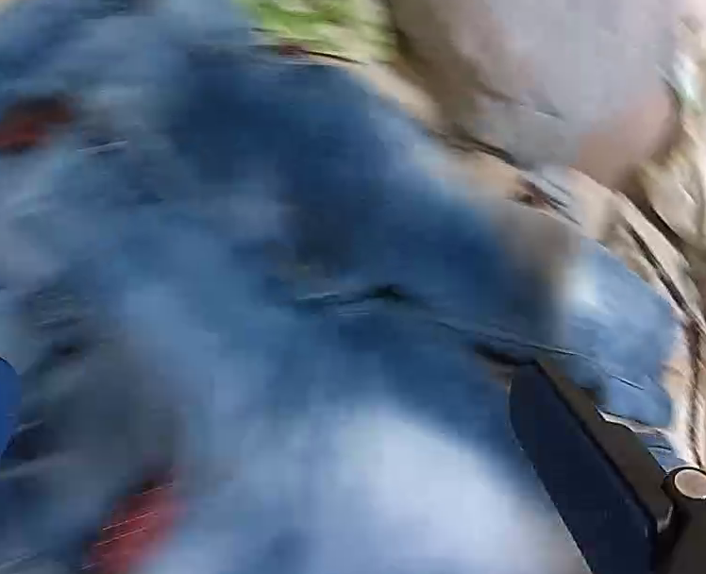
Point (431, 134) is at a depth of 0.478 meters.
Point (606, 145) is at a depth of 0.688 meters.
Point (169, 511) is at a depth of 0.181 meters.
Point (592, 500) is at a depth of 0.087 meters.
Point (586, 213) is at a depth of 0.621 meters.
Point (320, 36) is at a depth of 0.435 meters.
